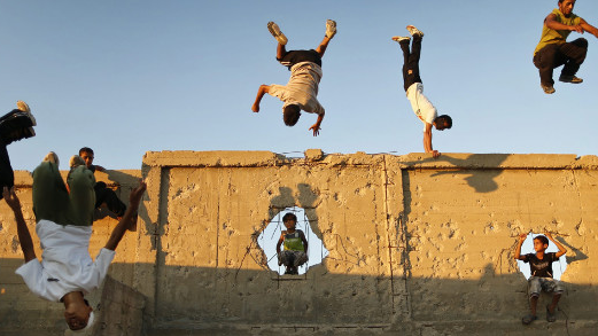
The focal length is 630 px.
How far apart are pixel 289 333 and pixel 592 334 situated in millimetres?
4021

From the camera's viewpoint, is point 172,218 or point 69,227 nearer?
point 69,227

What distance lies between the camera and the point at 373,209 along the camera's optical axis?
873cm

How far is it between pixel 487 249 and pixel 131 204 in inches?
231

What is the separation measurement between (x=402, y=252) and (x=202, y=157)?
3.05 metres

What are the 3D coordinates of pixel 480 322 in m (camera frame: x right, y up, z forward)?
(2.39, -2.04, 8.29)

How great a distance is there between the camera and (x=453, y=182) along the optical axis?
894 centimetres

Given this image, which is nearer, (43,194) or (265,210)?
(43,194)

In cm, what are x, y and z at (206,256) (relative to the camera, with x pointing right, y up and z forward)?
(-125, -119, 845)

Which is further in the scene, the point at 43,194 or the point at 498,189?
the point at 498,189

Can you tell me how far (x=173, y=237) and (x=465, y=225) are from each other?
159 inches

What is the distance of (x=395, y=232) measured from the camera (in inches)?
339

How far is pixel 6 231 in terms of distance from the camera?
8565 mm

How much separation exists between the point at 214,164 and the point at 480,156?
3781 millimetres

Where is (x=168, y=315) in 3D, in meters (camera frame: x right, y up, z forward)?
(-1.71, -1.93, 8.19)

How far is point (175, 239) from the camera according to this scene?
8503 millimetres

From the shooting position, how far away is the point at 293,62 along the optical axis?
8481mm

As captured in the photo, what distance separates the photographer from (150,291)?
8.17 m

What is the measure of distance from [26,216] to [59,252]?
484 centimetres

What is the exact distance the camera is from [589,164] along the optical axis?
903 cm

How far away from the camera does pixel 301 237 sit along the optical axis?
859 centimetres
